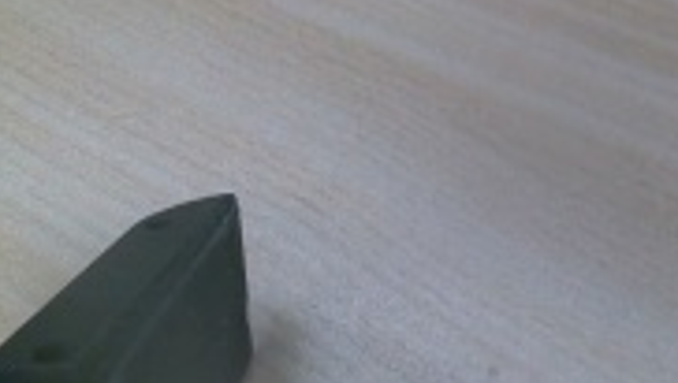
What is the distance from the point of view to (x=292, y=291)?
112mm

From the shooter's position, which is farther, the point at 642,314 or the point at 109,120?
the point at 109,120

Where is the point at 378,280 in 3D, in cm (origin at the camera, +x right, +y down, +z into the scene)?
(0.6, 1.2, 11.1)

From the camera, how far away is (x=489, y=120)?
0.120 m

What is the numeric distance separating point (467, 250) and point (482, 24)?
4.0 centimetres

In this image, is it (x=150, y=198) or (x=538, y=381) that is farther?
(x=150, y=198)

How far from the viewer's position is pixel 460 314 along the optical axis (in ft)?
0.351

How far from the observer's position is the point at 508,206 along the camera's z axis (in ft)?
0.372

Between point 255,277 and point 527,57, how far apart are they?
0.053 meters

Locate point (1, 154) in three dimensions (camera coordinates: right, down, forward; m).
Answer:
(-0.049, -0.006, 0.130)

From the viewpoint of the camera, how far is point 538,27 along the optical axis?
12.7cm

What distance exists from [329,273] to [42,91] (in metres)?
0.056

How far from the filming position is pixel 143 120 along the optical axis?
0.424ft

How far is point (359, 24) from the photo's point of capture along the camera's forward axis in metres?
0.132

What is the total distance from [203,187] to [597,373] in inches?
2.42

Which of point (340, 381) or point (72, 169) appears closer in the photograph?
point (340, 381)

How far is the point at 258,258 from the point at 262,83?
0.029 metres

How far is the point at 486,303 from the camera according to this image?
0.107m

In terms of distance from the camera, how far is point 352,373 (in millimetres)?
106

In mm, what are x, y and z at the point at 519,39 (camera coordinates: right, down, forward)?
(29, -24, 127)
